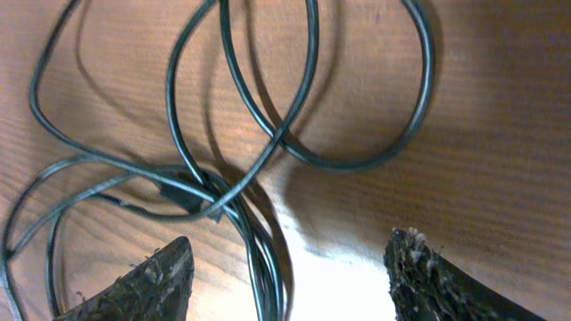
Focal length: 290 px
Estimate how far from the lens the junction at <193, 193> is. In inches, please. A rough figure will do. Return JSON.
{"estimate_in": 6}
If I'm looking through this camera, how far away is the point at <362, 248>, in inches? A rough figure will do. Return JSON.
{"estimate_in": 5}
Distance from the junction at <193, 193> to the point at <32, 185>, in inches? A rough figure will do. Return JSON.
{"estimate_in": 6}
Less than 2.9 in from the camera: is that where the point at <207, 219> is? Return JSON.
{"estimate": false}
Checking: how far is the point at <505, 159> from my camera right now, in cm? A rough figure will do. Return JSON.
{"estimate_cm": 11}
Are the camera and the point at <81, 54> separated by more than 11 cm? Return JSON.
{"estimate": true}
